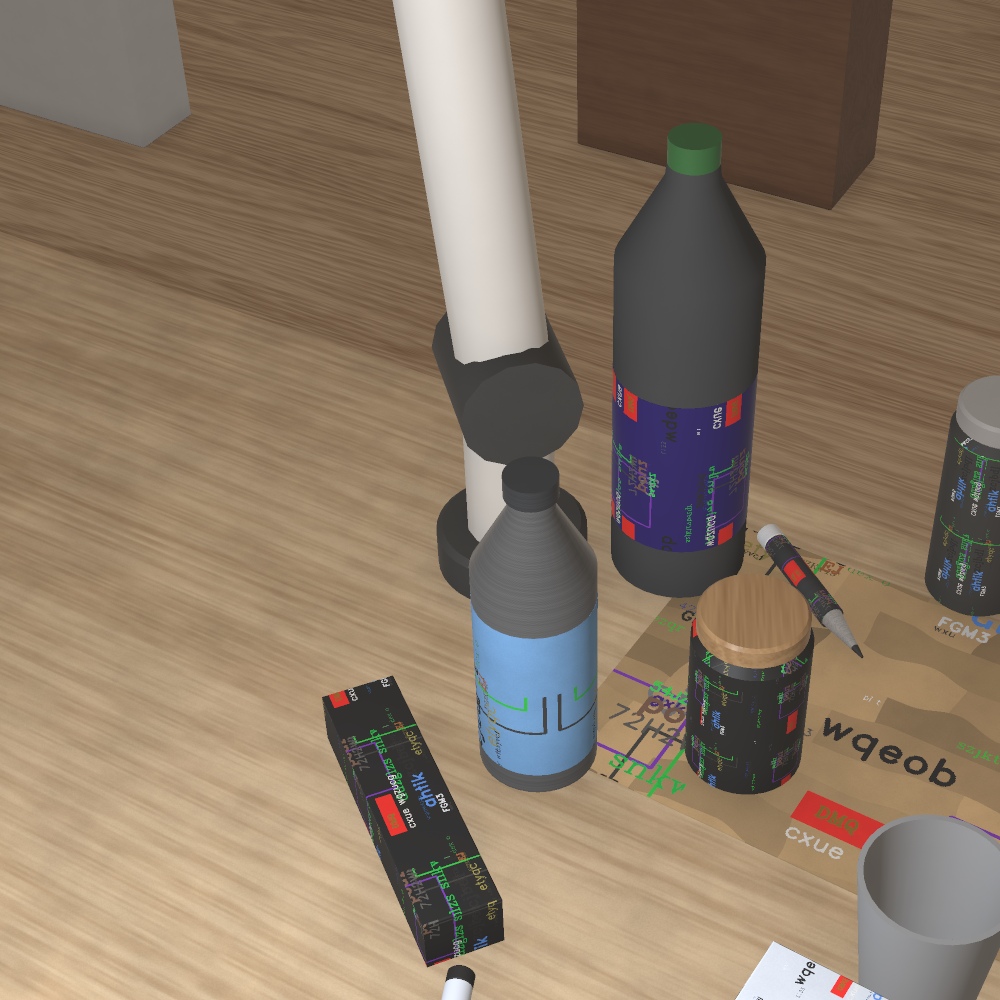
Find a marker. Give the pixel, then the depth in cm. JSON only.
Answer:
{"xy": [806, 584], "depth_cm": 114.8}

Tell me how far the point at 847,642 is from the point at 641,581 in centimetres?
13.8

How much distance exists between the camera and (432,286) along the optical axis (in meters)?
3.047

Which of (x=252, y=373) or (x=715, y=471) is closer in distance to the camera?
(x=715, y=471)

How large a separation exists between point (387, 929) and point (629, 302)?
37.7 centimetres

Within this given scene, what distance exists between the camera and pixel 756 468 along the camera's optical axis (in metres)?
2.659

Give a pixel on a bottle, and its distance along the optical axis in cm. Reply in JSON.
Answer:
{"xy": [535, 636], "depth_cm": 96.2}

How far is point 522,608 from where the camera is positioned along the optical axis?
3.117ft

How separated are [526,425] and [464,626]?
0.153m

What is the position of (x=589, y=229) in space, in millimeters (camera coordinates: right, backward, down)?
(157, -3165, -475)

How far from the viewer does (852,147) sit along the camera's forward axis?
10.410 feet

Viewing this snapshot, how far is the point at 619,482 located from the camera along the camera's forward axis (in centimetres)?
113.4

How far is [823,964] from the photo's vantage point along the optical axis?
3.126ft

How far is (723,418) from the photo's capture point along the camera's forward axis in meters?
1.074

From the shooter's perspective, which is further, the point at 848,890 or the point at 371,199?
the point at 371,199

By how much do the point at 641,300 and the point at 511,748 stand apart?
0.266m

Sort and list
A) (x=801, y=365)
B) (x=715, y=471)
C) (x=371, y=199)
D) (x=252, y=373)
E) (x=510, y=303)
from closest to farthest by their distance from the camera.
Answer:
(x=510, y=303) → (x=715, y=471) → (x=252, y=373) → (x=801, y=365) → (x=371, y=199)

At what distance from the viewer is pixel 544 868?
39.61 inches

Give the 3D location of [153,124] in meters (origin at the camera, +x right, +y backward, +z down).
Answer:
(-0.659, -3.428, -0.714)
